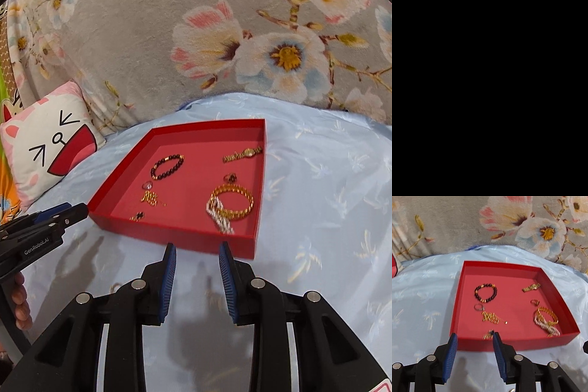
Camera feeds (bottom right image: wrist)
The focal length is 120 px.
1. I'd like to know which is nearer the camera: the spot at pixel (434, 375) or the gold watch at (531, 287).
spot at pixel (434, 375)
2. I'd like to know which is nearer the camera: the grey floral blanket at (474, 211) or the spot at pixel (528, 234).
grey floral blanket at (474, 211)
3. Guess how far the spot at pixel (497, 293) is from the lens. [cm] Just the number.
30.7
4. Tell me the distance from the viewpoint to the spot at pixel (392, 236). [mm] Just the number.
339
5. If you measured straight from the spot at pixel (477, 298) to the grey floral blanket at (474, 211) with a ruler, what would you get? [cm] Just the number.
29.2
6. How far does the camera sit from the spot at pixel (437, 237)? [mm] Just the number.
379
